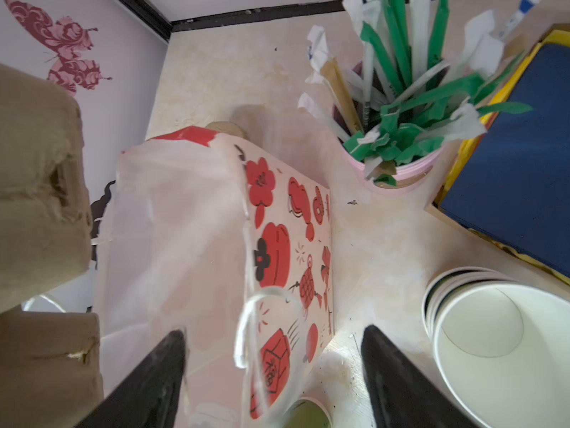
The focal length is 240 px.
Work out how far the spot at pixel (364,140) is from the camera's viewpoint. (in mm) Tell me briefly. The distance from the camera to the spot at pixel (364,140) is 152 millimeters.
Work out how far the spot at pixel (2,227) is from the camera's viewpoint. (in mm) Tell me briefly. The distance from the camera to the spot at pixel (2,227) is 65 millimeters.
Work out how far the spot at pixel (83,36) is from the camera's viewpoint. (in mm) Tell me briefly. The distance from the camera to the spot at pixel (83,36) is 476 millimeters.
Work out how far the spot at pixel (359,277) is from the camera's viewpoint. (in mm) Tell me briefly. The distance from the camera to the spot at pixel (359,277) is 359 millimeters.
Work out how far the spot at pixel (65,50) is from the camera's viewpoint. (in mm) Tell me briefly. The distance from the camera to the spot at pixel (65,50) is 458 millimeters.
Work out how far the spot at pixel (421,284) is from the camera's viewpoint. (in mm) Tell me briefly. The distance from the camera to the spot at pixel (421,284) is 329 millimeters.
